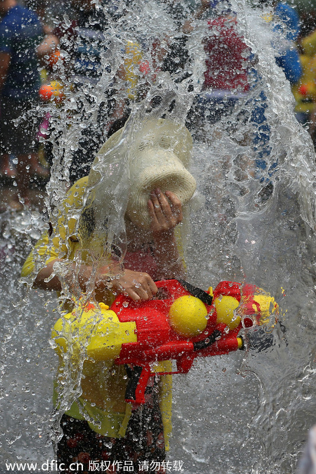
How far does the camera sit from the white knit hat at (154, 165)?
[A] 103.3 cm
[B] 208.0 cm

B

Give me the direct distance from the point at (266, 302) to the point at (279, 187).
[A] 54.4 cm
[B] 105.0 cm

A

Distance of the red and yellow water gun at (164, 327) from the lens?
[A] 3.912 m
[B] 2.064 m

B

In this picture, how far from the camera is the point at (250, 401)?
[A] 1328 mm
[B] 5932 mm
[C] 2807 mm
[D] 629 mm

C

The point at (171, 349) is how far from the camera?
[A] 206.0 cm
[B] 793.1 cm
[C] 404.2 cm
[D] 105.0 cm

A

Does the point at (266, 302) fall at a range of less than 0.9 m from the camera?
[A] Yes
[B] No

B

